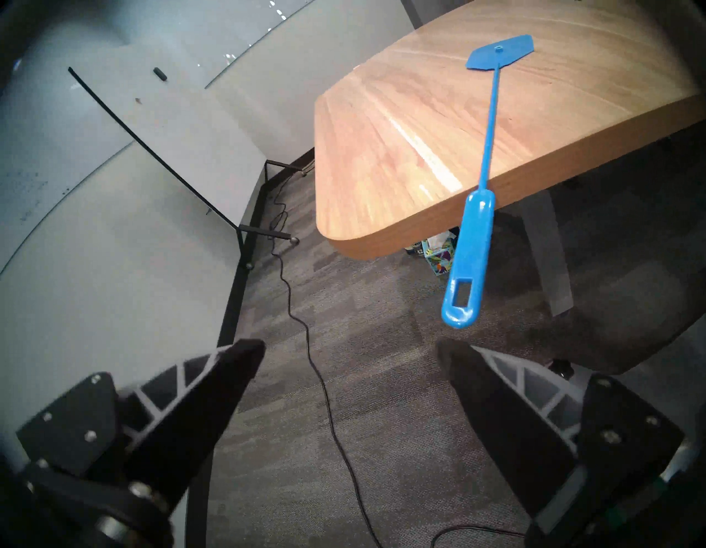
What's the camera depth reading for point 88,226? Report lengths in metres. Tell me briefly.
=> About 1.12 m from the camera.
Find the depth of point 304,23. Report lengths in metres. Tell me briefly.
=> 2.00 m or so.
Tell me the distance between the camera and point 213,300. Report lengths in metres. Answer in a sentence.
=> The camera is 1.70 m from point 213,300.
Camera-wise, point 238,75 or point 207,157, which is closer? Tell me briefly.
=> Closer: point 207,157
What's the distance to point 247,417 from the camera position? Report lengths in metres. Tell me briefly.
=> Maybe 1.23 m.
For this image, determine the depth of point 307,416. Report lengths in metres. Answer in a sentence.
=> Its depth is about 1.05 m.
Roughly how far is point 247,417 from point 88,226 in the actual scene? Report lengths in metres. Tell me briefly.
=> Roughly 1.25 m.
